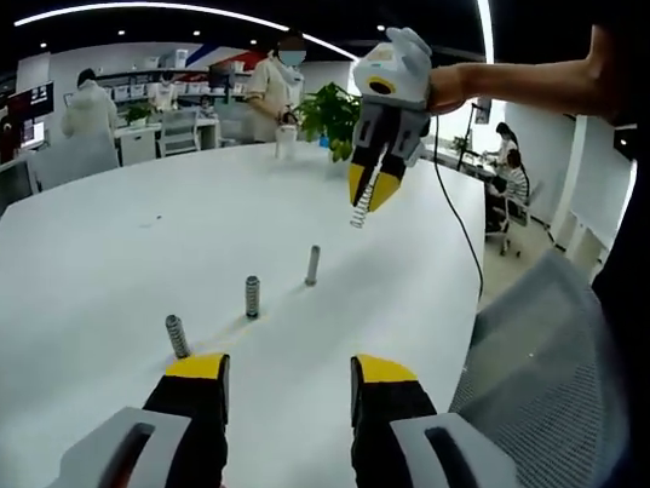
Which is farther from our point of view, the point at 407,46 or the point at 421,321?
the point at 421,321

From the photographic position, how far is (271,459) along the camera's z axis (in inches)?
5.90

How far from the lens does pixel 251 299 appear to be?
0.268 m

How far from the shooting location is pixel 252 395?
0.660 ft

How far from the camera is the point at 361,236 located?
0.514m

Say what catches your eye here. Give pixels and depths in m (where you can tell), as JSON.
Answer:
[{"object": "spring", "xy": [361, 214]}, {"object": "bare pin", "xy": [312, 267], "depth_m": 0.347}]

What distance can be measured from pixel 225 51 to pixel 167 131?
3844 mm

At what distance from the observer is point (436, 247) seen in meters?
0.526

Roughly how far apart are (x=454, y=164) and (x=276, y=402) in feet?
11.535

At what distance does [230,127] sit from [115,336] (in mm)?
2666

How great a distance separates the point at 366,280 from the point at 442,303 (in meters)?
0.129

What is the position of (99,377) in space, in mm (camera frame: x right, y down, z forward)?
(-222, 140, 156)

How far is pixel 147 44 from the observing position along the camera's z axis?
3048 millimetres

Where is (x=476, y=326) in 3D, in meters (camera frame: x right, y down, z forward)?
(0.245, 0.130, 0.343)

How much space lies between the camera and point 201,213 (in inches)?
19.60

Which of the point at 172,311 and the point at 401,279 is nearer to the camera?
the point at 172,311

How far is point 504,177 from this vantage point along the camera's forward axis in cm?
237.8

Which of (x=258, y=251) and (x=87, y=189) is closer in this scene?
(x=258, y=251)
